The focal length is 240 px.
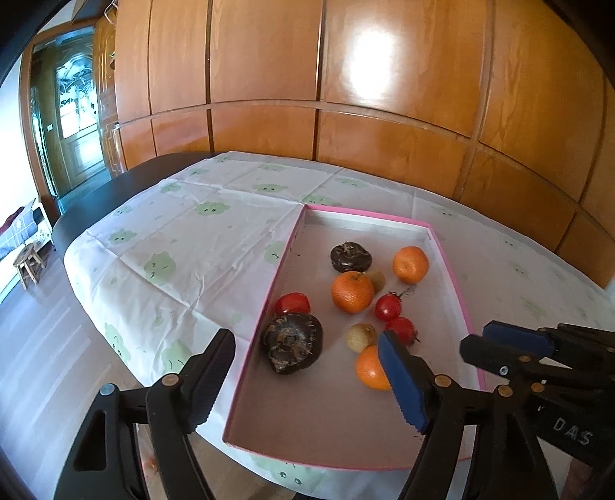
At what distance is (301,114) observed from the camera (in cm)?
52.0

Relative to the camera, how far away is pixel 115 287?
8.99 inches

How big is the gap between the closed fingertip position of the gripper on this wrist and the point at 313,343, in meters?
0.04

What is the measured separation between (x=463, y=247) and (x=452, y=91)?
35.6 cm

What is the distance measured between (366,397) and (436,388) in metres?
0.11

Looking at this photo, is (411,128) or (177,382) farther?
(411,128)

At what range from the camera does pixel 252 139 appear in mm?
618

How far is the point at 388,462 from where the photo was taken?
0.12 m

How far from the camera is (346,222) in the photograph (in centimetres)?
32.7

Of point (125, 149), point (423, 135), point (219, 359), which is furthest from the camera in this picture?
point (125, 149)

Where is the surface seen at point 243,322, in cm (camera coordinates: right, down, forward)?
(-5.8, 5.1, 21.0)

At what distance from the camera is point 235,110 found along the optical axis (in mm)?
571

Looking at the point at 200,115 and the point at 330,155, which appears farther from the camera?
the point at 200,115

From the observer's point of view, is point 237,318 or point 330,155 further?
point 330,155

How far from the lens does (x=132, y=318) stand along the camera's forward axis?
7.99 inches

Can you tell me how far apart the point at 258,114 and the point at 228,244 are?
1.579ft

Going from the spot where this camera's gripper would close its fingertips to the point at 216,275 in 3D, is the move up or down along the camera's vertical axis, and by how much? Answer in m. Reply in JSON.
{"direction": "up", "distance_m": 0.027}

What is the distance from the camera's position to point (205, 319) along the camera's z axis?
0.21 m

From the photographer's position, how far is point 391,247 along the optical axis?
0.998 ft

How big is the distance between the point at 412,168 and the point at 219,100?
23.61 inches

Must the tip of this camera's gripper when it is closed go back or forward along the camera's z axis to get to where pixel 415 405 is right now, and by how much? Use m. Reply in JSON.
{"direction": "back", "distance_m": 0.066}

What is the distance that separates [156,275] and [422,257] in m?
0.31

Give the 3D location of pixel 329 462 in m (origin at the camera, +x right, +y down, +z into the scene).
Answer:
(0.016, 0.135, 0.122)

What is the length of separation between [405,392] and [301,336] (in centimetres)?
10.1

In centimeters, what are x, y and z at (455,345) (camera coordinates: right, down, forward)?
(14.9, 7.7, 19.1)

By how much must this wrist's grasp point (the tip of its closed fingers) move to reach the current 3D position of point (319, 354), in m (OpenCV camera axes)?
(0.010, 0.030, 0.037)

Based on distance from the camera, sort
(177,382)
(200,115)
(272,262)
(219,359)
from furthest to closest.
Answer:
(200,115), (272,262), (219,359), (177,382)
